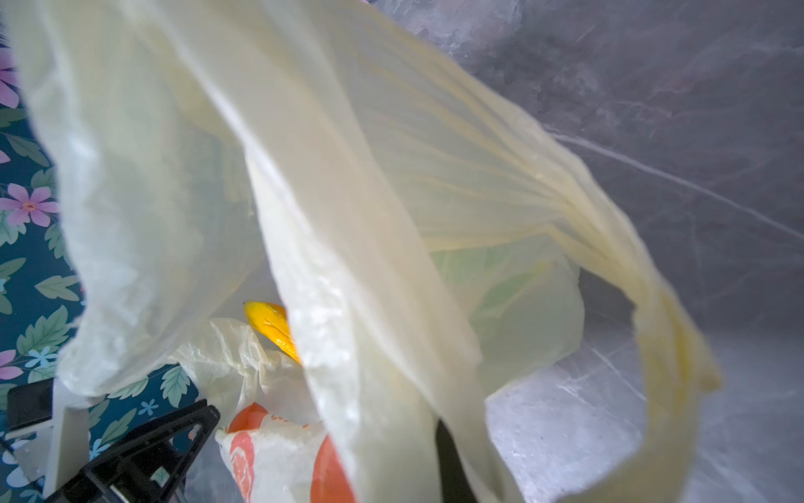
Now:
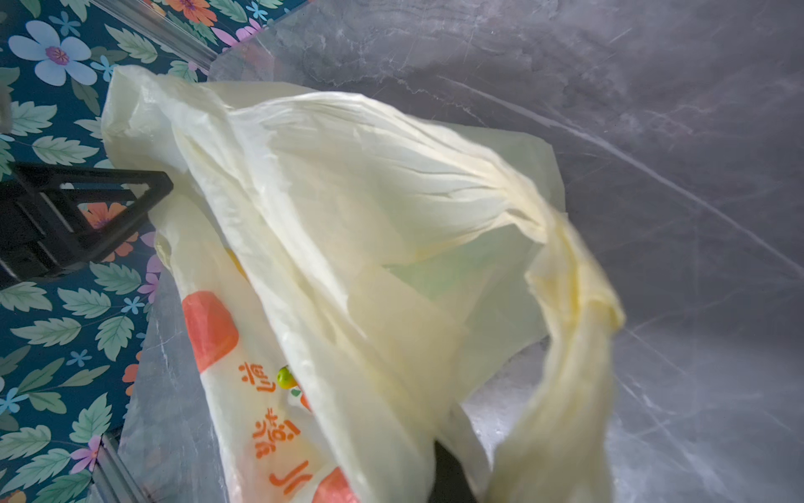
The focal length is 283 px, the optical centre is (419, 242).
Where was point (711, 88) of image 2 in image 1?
[684, 67]
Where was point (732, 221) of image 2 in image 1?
[729, 201]
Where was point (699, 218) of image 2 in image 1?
[692, 203]
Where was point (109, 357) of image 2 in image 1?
[172, 404]
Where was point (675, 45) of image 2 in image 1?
[640, 32]
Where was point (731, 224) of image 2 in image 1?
[728, 205]
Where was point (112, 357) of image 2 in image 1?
[175, 404]
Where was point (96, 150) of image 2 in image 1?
hidden
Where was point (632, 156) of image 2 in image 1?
[613, 149]
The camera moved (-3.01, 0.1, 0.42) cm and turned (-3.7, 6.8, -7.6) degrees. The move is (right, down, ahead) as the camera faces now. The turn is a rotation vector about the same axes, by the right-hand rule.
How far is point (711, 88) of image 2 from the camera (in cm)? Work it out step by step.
Same point in image 1: (684, 67)
Lens distortion: small, but non-square pixels can throw off triangulation
Depth by eye ≈ 16.3 cm
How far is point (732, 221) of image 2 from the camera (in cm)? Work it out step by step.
Same point in image 1: (729, 201)
Lens distortion: small
With the camera's turn undone = (729, 201) rotated by (3.7, -6.8, 7.6) degrees = (668, 223)
Shift in x = 668 - 732 = -64 px
Pixels from centre = 668 - 419 = 249 px
Depth = (focal length × move right - pixels from centre × move ahead) / shift = (283 × (-3.01) - 249 × 0.42) / (-64) = (-851.83 - 104.58) / (-64) = -956.41 / (-64) = 14.9 cm
